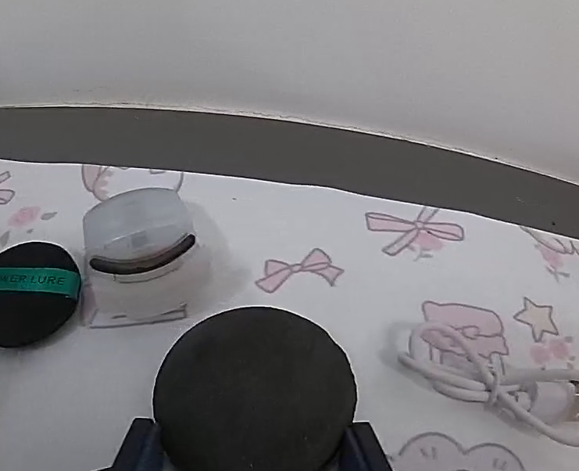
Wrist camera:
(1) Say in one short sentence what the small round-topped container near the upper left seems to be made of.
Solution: It seems to be made of clear or translucent plastic.
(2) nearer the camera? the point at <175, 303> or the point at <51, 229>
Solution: The point at <175, 303>
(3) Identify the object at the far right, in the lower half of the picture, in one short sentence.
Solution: It is a coiled white cable.
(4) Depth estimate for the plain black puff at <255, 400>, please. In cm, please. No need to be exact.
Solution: 11 cm
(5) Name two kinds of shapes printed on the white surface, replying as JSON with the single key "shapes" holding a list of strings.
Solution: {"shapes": ["bow", "star"]}
